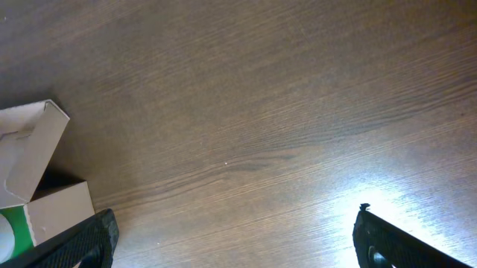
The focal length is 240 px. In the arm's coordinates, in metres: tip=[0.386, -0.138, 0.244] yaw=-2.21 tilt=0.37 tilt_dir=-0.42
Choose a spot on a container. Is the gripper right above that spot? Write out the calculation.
Container: at (33, 155)
Where the gripper would land: (252, 145)
Gap right in the image ≈ -0.275 m
Gap up in the image ≈ -0.010 m
Image right, in the arm's axes = (cos(yaw), sin(yaw)) = (cos(-2.21), sin(-2.21)) = (-0.597, -0.803)
Image up, in the arm's axes = (-sin(yaw), cos(yaw)) = (0.803, -0.597)
Move = gap right × image right + gap up × image up = -0.275 × (-0.597, -0.803) + (-0.010) × (0.803, -0.597) = (0.156, 0.227) m
Target = tip + move = (0.386, -0.138) + (0.156, 0.227) = (0.542, 0.089) m
Length of the move = √(0.156² + 0.227²) = 0.275 m
Lined up (within 0.02 m)? 0.275 ≥ 0.02, so no
